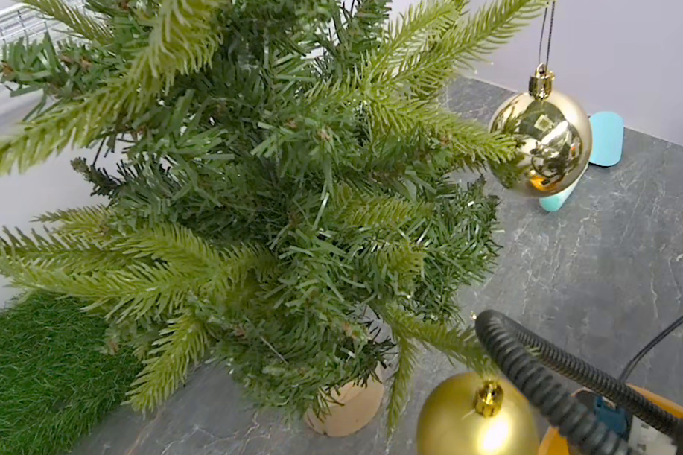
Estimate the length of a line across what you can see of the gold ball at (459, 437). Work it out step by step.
Real size ≈ 5.7 cm
Endpoints: (417, 428), (536, 454)
Size in pixels = √((536 - 417)² + (454 - 428)²) = 122 px
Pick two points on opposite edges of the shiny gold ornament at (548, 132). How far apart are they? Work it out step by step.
Real size ≈ 5.6 cm
Endpoints: (501, 181), (577, 103)
Size in pixels = √((577 - 501)² + (181 - 103)²) = 109 px
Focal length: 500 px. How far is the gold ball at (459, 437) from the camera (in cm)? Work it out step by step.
Depth = focal length · real size / size in pixels = 500 · 5.7 / 122 = 23.4 cm
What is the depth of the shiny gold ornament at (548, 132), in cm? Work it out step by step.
Depth = focal length · real size / size in pixels = 500 · 5.6 / 109 = 25.7 cm
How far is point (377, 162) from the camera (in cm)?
25.0
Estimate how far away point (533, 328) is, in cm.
48.1
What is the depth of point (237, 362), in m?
0.244
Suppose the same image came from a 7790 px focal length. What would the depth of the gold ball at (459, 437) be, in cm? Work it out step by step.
Depth = focal length · real size / size in pixels = 7790 · 5.7 / 122 = 364.0 cm
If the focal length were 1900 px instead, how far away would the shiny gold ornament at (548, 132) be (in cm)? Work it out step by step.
Depth = focal length · real size / size in pixels = 1900 · 5.6 / 109 = 97.6 cm
